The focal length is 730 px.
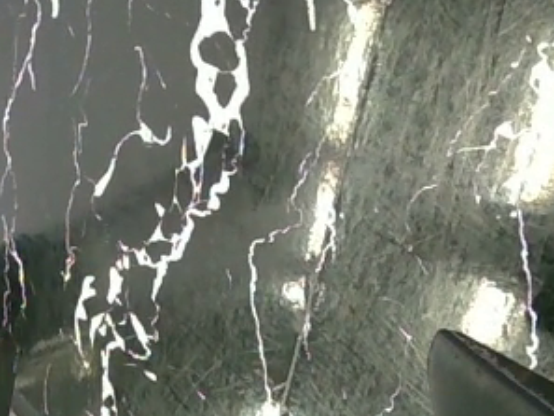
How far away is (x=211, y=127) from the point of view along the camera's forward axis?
220mm

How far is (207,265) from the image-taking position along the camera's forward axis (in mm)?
229

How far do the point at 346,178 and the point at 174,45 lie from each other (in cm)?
7.5

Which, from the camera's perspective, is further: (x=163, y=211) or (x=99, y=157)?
(x=99, y=157)

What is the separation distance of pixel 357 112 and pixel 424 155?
21 millimetres

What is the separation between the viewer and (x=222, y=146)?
0.715ft

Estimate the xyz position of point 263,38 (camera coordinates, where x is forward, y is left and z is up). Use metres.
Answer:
(0.202, 0.004, 0.046)

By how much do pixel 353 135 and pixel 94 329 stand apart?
0.145 metres

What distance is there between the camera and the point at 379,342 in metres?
0.188

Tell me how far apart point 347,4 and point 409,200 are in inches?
1.97

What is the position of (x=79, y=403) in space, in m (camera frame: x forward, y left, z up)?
(0.295, 0.082, -0.082)

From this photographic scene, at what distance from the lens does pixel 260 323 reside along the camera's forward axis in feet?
0.711

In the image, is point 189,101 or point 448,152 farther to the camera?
point 189,101

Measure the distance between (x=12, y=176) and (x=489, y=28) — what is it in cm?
21.7

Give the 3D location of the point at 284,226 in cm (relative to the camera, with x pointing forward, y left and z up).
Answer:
(20.5, -0.2, -0.5)

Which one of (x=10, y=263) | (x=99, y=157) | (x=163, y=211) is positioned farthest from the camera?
(x=10, y=263)

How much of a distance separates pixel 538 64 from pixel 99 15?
153 mm

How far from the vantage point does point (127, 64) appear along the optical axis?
24.3 centimetres

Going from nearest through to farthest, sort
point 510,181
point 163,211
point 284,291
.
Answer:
point 510,181, point 284,291, point 163,211

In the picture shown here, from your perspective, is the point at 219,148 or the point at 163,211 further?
the point at 163,211

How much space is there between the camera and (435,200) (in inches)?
6.79

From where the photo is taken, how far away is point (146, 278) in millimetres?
252

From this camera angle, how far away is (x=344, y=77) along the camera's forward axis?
0.186 meters
